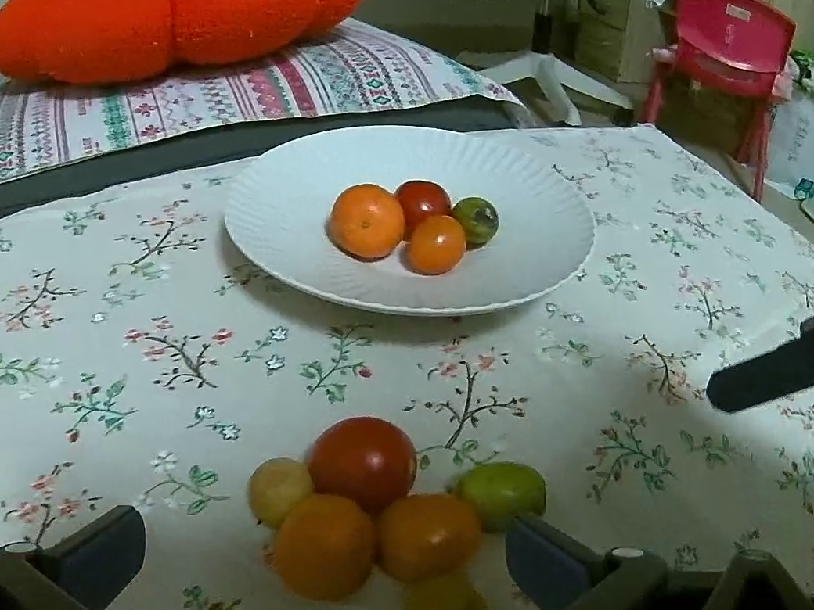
Suppose you trimmed away the left half of the picture. Would most of the white plate at pixel x=284, y=193 remain?
Answer: No
Would a photo of the orange pumpkin pillow at pixel x=131, y=16 taken from the same distance as one of the orange fruit at pixel x=327, y=539 show it larger?
Answer: Yes
Could a hand that only just wraps around the orange pumpkin pillow at pixel x=131, y=16 manage to wrap around the orange fruit at pixel x=327, y=539?
Answer: Yes
In a horizontally flipped print of this photo, which half, right or left, should you tell a friend to check for the orange pumpkin pillow at pixel x=131, y=16?
Answer: Right
